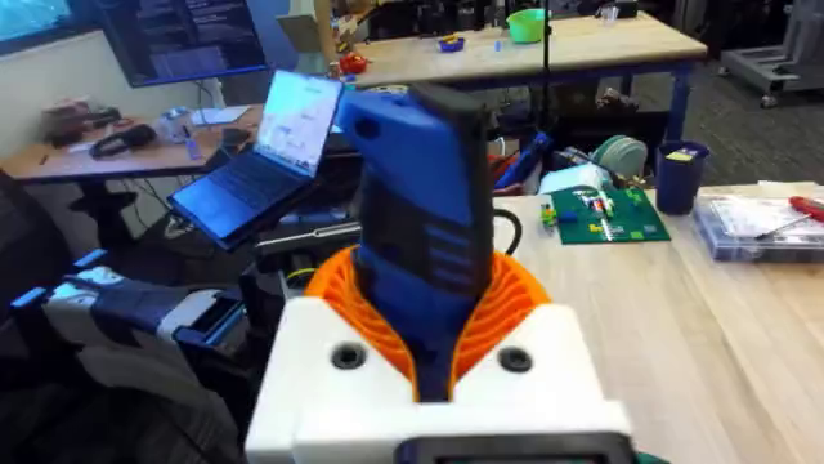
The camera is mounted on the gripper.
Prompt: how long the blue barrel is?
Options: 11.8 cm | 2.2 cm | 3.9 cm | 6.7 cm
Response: 11.8 cm

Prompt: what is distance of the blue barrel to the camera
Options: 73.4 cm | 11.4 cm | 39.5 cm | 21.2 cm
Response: 73.4 cm

